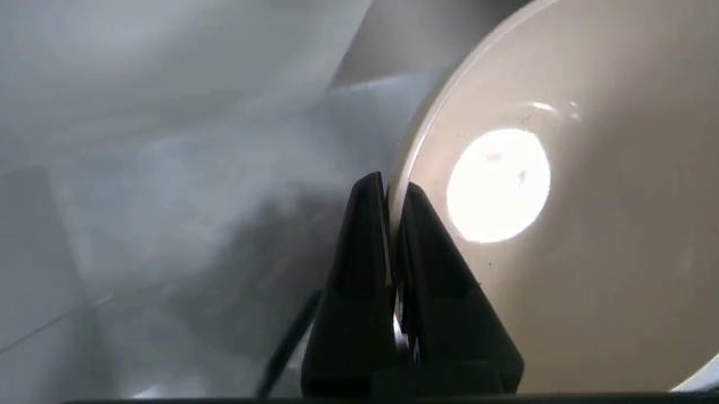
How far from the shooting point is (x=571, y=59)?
139 mm

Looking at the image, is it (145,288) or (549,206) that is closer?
(549,206)

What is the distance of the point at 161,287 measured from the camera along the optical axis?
1.993ft

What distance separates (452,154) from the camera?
152mm

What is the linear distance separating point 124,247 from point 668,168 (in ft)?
2.20

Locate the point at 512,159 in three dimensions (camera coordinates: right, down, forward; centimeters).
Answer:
(6.8, -1.9, 16.6)

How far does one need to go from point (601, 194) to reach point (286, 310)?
0.59 metres

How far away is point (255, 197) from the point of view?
63.7 centimetres

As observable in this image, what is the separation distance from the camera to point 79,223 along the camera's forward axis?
0.57 metres

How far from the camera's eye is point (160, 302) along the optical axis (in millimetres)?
609

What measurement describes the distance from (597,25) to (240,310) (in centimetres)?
64.7

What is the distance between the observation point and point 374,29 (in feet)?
1.84

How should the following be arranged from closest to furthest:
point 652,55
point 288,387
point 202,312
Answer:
point 652,55
point 288,387
point 202,312

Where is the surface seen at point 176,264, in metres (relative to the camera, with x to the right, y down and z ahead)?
(-0.303, 0.104, 0.611)

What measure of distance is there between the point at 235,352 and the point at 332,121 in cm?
44.7

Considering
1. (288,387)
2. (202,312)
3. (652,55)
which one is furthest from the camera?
(202,312)

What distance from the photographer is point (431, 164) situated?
0.469 feet

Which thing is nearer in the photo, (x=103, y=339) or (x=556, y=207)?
(x=556, y=207)

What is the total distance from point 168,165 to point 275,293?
279 millimetres

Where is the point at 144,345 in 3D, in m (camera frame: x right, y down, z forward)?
(-0.357, 0.238, 0.609)

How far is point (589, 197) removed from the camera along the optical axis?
16.7 centimetres

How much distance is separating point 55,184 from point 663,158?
27.64 inches

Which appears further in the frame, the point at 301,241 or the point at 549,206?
the point at 301,241
